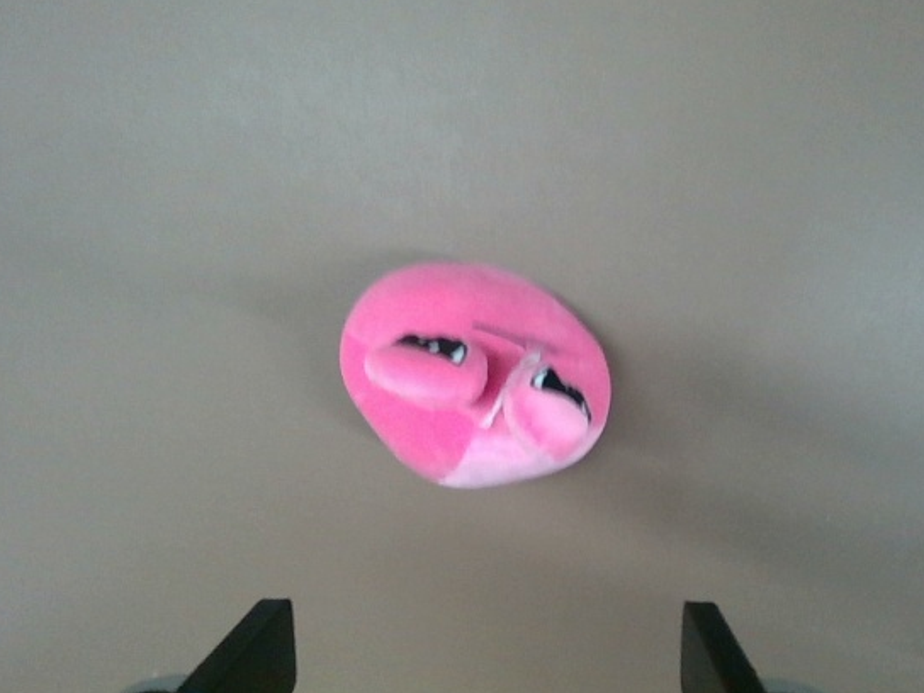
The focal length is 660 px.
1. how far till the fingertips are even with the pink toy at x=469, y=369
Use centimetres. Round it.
17 centimetres
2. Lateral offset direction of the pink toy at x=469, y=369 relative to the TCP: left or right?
left
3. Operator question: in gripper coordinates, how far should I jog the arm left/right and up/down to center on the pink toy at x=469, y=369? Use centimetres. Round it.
2 centimetres left, 6 centimetres up
